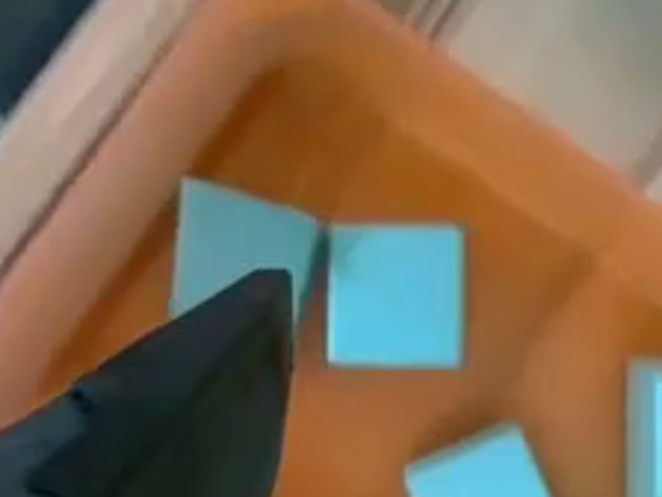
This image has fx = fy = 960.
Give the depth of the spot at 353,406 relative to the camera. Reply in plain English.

Depth: 9.5 inches.

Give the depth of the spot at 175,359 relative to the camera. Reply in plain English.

Depth: 3.3 inches.

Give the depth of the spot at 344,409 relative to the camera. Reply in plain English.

Depth: 9.5 inches.

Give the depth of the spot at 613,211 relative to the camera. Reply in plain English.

Depth: 7.8 inches.

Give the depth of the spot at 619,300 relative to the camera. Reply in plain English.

Depth: 9.3 inches.

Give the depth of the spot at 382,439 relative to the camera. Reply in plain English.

Depth: 9.5 inches.

